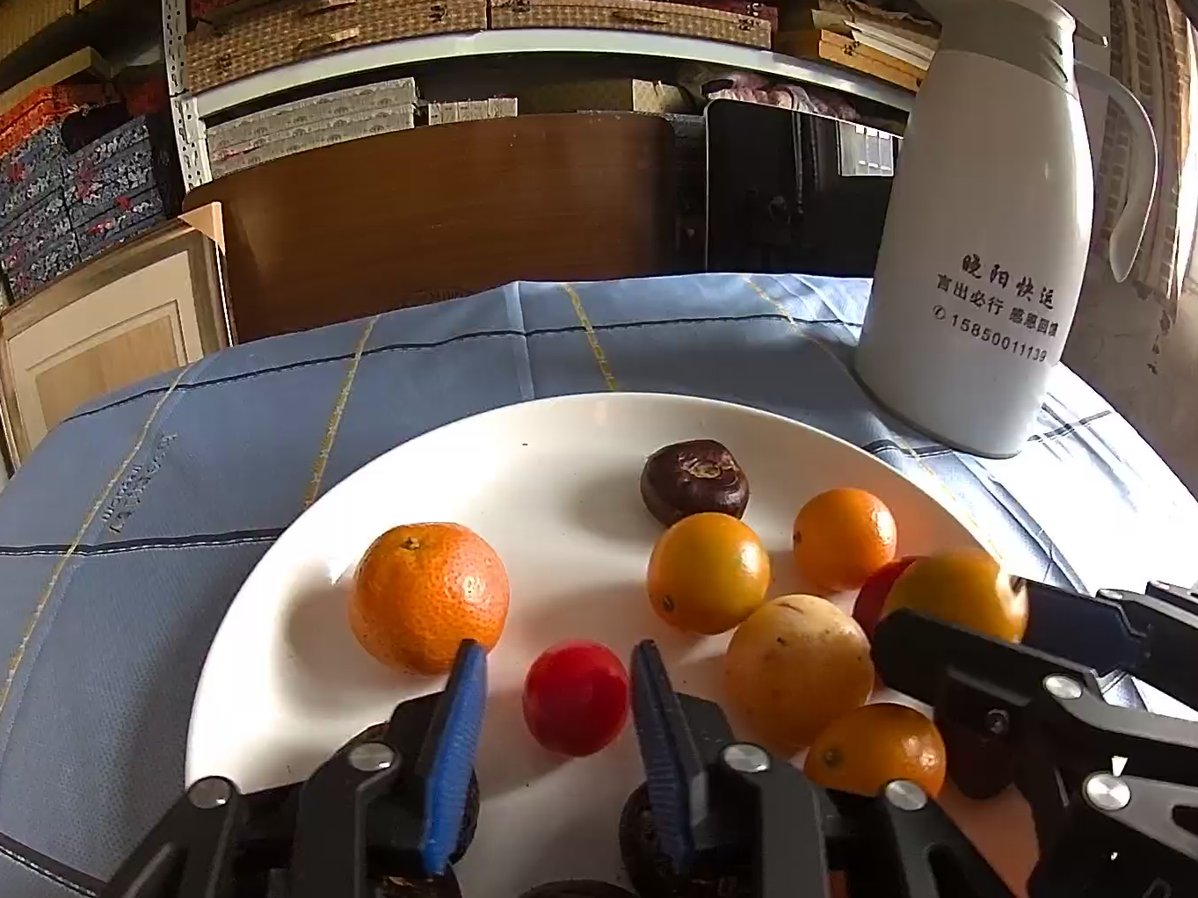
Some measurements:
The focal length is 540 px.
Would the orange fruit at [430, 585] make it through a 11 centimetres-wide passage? yes
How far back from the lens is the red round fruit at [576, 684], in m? about 0.124 metres
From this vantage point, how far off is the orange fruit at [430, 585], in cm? about 13.6 centimetres
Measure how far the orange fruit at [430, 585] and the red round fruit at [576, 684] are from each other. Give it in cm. about 4.5 centimetres
